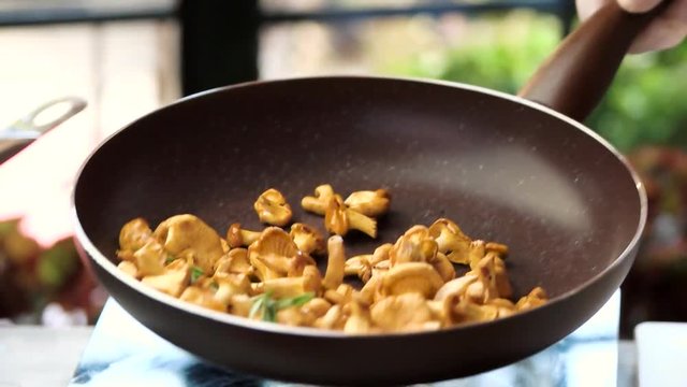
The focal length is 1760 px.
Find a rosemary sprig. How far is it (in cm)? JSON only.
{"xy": [275, 304], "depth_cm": 83.8}
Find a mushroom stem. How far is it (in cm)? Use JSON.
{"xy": [335, 263], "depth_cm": 90.4}
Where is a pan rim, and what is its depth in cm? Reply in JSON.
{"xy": [337, 333], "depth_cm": 76.9}
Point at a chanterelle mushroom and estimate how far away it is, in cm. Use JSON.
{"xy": [190, 239], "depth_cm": 92.6}
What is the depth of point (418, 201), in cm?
101.9
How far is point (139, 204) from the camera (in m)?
0.982
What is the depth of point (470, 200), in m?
1.013
